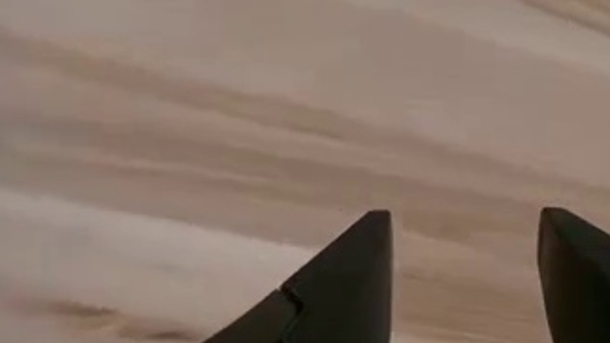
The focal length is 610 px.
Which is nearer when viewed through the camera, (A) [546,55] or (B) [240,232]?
(A) [546,55]

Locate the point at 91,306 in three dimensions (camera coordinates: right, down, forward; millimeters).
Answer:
(-77, 49, 246)

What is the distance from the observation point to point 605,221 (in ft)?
0.73

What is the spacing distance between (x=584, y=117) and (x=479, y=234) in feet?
0.20

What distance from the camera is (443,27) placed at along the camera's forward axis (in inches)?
7.29

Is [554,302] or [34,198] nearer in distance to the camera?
[554,302]

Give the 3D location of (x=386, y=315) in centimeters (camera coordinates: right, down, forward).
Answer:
(1.3, 2.2, 9.6)

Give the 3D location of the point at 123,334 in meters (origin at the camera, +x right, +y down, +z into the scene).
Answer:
(-0.068, 0.062, 0.253)

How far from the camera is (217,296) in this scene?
0.798 ft

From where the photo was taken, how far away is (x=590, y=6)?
17.9cm

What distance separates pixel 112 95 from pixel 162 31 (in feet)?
0.09

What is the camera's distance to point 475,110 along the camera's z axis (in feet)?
0.66

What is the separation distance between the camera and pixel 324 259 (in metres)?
0.09

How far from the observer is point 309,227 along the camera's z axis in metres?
0.23

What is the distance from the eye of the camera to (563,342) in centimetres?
8.9

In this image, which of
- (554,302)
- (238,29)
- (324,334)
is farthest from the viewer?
(238,29)

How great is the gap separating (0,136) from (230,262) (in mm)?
85

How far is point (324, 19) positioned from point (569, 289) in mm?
123

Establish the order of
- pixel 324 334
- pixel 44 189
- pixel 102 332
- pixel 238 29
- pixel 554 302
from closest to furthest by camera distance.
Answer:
1. pixel 324 334
2. pixel 554 302
3. pixel 238 29
4. pixel 44 189
5. pixel 102 332

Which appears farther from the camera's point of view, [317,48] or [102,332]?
[102,332]

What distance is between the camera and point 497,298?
0.801 ft

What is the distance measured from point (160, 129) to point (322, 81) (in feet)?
0.18

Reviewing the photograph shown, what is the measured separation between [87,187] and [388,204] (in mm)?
102
